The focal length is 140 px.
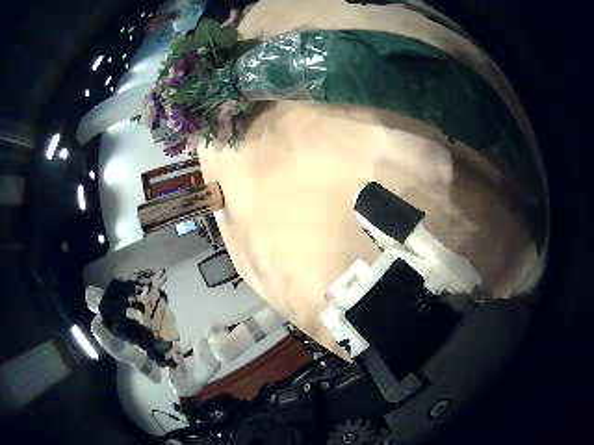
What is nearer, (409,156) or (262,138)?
(409,156)

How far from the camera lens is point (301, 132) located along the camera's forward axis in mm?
127

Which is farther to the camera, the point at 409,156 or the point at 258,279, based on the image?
the point at 258,279

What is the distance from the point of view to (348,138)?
0.096 meters

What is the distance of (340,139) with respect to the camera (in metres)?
0.102

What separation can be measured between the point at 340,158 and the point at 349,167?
0.45 inches

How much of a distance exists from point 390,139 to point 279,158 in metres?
0.125

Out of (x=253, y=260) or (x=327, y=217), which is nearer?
(x=327, y=217)

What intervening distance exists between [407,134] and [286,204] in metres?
0.151

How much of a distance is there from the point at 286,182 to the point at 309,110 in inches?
3.38

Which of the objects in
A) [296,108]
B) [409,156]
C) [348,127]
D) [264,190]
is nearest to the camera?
[409,156]

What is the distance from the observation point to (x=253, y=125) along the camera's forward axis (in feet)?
0.601

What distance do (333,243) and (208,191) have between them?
418 mm

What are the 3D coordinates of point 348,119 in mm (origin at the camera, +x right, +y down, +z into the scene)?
(42, -77, 90)

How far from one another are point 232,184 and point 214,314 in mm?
2186

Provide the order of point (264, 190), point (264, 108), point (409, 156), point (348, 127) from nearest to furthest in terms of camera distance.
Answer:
point (409, 156) < point (348, 127) < point (264, 108) < point (264, 190)

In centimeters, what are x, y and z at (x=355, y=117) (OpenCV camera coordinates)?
(4.6, -7.6, 8.5)

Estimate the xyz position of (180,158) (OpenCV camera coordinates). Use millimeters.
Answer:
(-3058, -1646, 2963)

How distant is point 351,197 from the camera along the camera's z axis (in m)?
0.113

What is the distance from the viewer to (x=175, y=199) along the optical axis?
340 millimetres

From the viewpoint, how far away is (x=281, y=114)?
13.7 centimetres

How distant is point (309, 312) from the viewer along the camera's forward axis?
246mm

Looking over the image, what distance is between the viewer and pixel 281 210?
200 millimetres
